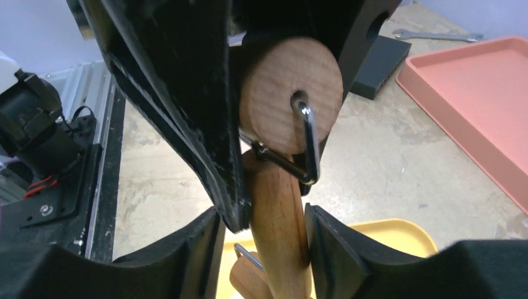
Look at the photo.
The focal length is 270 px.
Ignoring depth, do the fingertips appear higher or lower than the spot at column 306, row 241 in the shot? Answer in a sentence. The fingertips are higher in the shot.
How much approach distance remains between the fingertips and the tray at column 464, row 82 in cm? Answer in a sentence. In the gripper's forward direction, the gap from the tips to the tray at column 464, row 82 measures 29.7 cm.
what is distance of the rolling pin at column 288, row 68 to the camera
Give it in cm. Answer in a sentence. The estimated depth of the rolling pin at column 288, row 68 from the camera is 6.8 cm.
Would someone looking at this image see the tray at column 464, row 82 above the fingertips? Yes.
